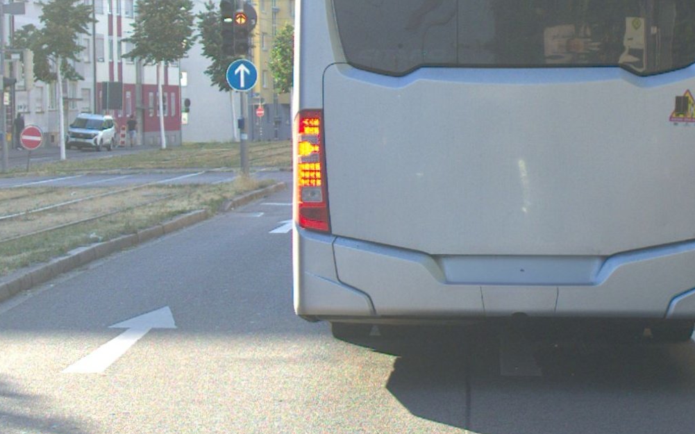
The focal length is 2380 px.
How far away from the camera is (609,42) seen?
12.9 m

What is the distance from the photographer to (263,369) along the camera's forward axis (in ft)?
47.5

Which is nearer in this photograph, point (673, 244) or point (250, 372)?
point (673, 244)

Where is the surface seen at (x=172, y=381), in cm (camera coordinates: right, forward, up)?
(-102, 1393, -95)

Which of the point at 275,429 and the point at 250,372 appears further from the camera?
the point at 250,372

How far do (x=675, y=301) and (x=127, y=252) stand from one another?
1341cm

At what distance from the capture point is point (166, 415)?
12.4 meters

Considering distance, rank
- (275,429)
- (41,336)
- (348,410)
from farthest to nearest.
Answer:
(41,336) > (348,410) > (275,429)

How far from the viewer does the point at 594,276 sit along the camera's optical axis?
1293 centimetres

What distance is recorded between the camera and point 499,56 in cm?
1289

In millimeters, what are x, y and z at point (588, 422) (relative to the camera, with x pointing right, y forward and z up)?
(1231, 12247, -1042)

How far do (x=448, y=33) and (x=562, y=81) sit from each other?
2.19 ft

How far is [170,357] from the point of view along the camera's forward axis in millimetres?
15385

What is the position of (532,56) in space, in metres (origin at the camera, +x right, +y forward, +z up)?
(1.00, 12.87, 0.86)

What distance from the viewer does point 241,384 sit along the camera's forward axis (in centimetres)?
1393

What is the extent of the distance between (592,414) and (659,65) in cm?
191

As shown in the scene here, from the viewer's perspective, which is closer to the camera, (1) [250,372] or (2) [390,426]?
(2) [390,426]

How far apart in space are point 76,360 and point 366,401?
2.91 meters

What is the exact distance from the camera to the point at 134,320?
18.1m

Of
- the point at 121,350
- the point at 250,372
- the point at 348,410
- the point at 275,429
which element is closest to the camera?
the point at 275,429

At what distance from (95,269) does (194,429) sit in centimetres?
1189

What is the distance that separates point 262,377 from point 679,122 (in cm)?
305

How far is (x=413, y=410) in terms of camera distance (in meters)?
12.6
